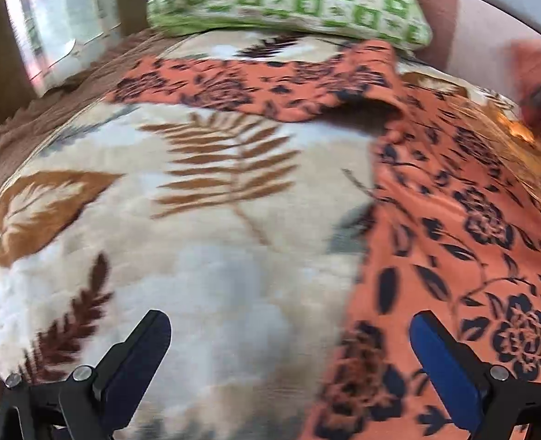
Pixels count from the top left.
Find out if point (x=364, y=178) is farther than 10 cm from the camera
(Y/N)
Y
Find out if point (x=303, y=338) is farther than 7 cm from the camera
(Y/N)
Y
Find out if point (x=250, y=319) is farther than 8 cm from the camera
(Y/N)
Y
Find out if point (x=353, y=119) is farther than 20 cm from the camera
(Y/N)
Y
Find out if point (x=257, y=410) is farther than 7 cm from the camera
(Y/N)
Y
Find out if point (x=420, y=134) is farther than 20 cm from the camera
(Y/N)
Y
